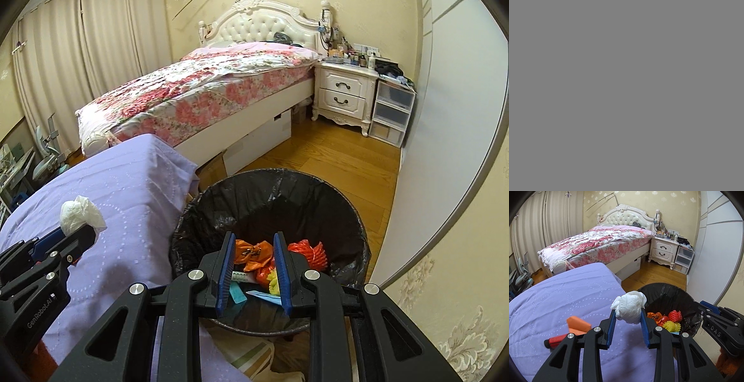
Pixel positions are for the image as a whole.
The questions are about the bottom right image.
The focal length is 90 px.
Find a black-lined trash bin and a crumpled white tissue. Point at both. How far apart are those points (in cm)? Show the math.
Black-lined trash bin: at (663, 287), depth ≈ 37.0 cm
Crumpled white tissue: at (631, 304), depth ≈ 10.2 cm
Gap across the image ≈ 15.3 cm
Depth gap = 37.0 - 10.2 = 26.8 cm
Distance = √(gap across the image² + depth gap²) = √(15.3² + 26.8²) = 30.9 cm
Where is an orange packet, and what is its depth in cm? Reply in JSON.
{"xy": [579, 324], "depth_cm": 13.7}
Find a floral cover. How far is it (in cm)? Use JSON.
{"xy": [600, 245], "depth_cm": 65.9}
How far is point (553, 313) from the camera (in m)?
0.16
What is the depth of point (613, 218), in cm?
183.0
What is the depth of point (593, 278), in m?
0.26
